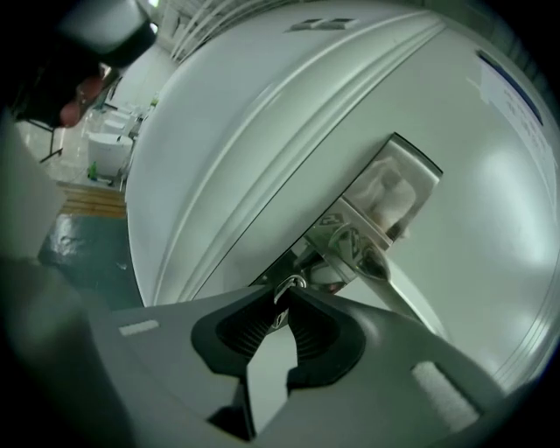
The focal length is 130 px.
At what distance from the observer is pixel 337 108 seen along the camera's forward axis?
12.3 centimetres

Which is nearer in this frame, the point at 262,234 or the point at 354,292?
the point at 354,292

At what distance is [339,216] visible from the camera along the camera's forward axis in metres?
0.11

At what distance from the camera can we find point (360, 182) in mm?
108

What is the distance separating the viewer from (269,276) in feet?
0.48

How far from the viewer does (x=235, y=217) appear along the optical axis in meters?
0.17

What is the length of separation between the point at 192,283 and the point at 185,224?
112 mm

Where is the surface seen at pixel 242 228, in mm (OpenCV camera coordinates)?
(-51, 8, 167)

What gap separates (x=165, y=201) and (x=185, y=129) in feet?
0.62

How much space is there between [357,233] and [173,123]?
0.49 metres

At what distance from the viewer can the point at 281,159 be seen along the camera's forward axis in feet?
0.48

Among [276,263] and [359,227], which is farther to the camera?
[276,263]

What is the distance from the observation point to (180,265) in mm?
216

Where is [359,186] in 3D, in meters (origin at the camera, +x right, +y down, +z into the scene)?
(0.070, -0.033, 0.108)

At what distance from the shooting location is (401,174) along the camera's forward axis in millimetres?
91

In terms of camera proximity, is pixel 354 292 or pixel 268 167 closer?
pixel 354 292

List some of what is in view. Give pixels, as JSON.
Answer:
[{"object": "small silver metal key", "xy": [285, 287]}]

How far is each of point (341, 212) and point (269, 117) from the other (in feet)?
0.48
